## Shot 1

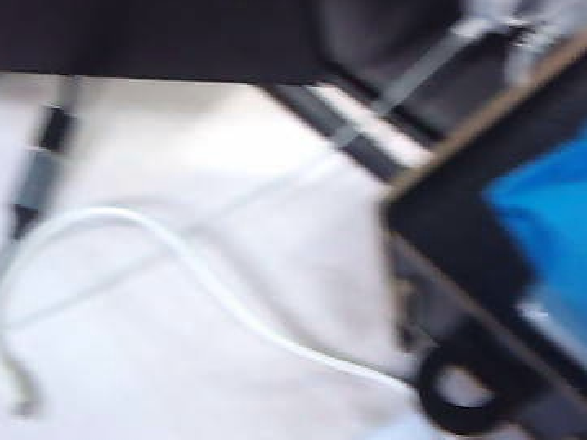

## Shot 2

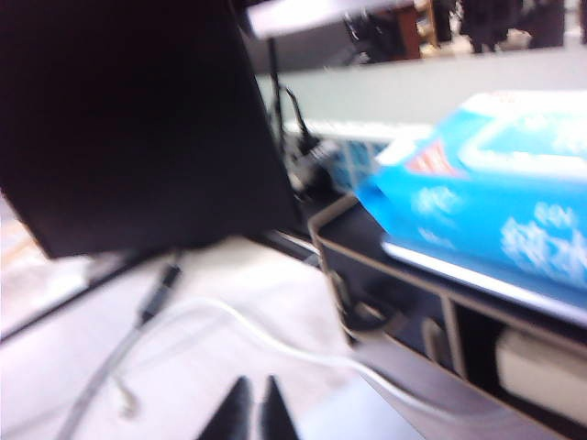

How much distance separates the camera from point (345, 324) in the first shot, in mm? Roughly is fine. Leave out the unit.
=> 368
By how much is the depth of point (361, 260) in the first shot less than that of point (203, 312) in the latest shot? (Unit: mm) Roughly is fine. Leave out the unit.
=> 58
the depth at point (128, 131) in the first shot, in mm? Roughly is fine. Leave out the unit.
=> 471
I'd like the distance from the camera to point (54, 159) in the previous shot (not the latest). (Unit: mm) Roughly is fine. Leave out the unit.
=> 450
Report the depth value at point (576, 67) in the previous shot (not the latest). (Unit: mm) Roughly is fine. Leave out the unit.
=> 279
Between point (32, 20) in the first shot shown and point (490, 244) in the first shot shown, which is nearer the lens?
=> point (490, 244) in the first shot shown
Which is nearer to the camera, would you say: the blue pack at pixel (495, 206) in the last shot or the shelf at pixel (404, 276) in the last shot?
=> blue pack
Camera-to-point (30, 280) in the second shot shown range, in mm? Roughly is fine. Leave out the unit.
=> 633
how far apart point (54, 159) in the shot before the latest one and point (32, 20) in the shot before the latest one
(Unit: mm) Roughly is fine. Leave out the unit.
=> 85
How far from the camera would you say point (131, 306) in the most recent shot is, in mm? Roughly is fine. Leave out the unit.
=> 496
